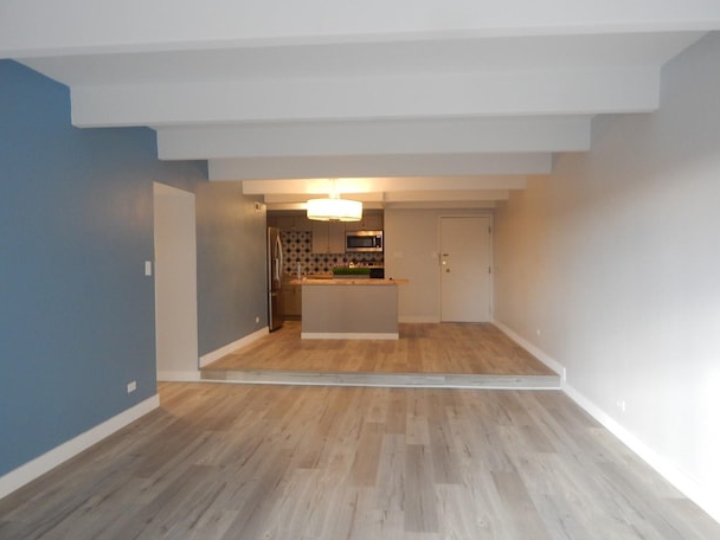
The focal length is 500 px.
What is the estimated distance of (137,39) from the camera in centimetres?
219

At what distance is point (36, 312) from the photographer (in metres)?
3.07

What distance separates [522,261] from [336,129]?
3813 mm

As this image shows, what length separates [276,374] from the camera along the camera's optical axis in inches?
214

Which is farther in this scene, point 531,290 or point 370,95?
point 531,290

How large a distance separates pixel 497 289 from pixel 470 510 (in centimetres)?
662

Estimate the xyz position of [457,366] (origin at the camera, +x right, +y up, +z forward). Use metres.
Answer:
(1.10, -1.09, 5.63)

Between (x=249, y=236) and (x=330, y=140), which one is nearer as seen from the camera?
(x=330, y=140)

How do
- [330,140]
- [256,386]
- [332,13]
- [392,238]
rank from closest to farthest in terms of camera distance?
1. [332,13]
2. [330,140]
3. [256,386]
4. [392,238]

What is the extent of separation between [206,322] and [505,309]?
4854mm

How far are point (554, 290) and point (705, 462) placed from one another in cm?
291

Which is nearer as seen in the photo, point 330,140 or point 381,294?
point 330,140

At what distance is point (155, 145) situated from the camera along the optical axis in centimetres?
456

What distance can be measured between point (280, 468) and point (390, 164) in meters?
3.18

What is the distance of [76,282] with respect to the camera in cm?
348

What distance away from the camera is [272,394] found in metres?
4.99

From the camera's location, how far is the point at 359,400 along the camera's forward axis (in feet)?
15.6

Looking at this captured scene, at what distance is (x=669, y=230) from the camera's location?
120 inches

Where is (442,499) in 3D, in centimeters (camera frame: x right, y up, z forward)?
(46, -129, 281)

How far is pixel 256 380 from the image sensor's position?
5.48m

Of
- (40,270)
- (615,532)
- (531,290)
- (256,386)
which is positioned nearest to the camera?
(615,532)

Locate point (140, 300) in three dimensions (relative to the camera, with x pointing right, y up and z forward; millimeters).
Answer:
(-1922, -265, 4368)

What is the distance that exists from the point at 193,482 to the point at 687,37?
12.4ft
